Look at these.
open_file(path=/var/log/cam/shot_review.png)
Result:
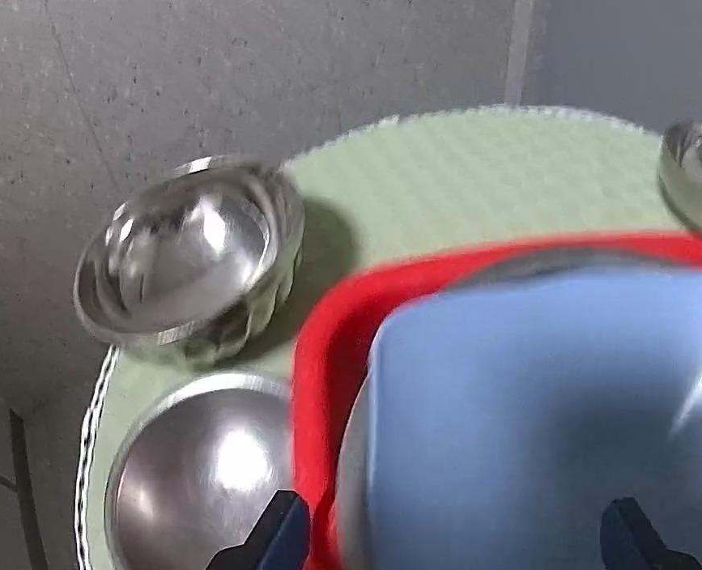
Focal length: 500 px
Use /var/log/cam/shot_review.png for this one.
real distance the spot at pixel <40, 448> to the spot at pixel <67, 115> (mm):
1057
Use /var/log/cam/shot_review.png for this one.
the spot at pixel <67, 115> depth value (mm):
879
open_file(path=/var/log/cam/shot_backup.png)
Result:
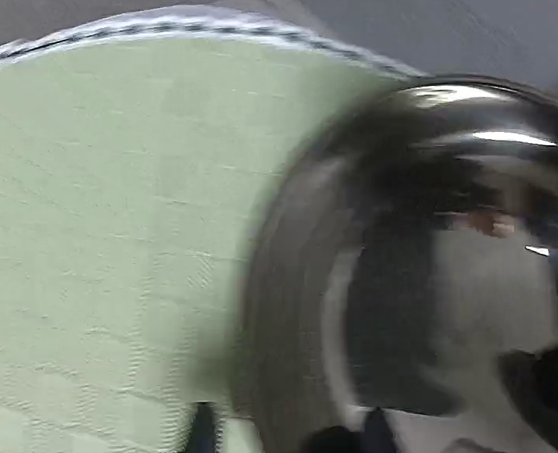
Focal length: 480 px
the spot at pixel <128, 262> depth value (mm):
199
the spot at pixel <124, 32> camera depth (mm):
236
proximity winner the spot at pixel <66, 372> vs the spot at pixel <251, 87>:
spot at pixel <66, 372>
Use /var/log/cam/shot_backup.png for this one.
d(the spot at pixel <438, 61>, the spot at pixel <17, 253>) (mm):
885
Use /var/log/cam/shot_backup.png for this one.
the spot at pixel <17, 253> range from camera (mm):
200
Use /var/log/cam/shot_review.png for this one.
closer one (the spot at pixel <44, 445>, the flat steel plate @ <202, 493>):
flat steel plate @ <202, 493>
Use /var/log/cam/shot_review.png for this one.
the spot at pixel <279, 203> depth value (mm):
350
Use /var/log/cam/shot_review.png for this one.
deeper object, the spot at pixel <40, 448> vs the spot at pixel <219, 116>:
spot at pixel <40, 448>
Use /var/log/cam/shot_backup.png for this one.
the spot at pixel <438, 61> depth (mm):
890
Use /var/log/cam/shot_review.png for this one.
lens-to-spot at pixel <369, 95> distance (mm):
1188
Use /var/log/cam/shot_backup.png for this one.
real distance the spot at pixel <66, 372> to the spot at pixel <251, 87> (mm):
155
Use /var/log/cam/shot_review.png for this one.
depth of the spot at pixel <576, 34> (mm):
1096
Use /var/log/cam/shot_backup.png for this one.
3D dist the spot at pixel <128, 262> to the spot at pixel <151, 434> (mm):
73
